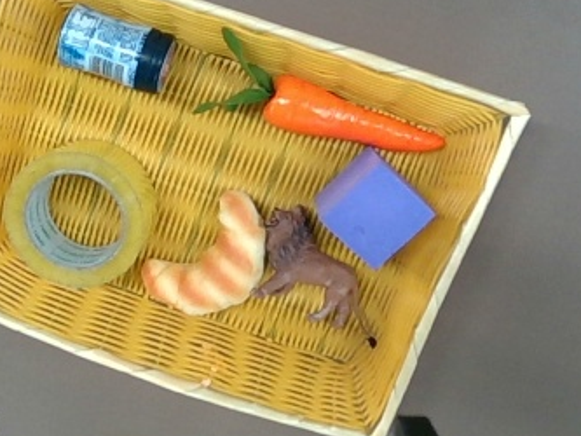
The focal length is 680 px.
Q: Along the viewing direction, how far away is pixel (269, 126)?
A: 54.7 cm
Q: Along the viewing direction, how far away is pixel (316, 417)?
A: 55.4 cm
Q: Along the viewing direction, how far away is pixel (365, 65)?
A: 47.3 cm
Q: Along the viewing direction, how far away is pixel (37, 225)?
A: 53.7 cm
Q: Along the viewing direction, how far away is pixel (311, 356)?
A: 59.5 cm
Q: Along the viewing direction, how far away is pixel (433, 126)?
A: 54.2 cm
